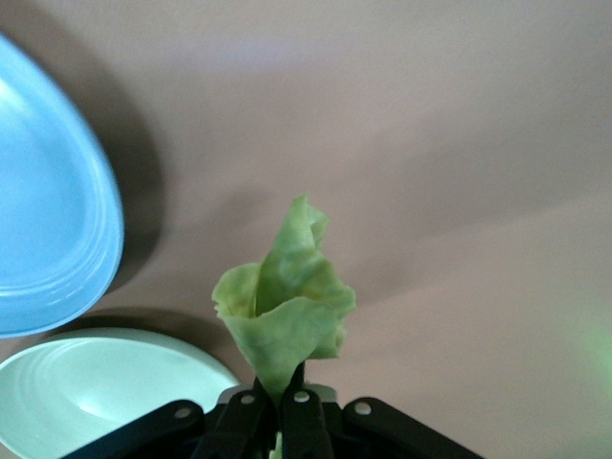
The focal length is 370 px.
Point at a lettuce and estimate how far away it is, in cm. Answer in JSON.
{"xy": [285, 311], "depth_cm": 12.9}
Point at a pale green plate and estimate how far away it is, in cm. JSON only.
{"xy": [86, 392], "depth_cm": 29.0}
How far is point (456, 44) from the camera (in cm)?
18.1
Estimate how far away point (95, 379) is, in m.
0.280
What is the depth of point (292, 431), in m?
0.094
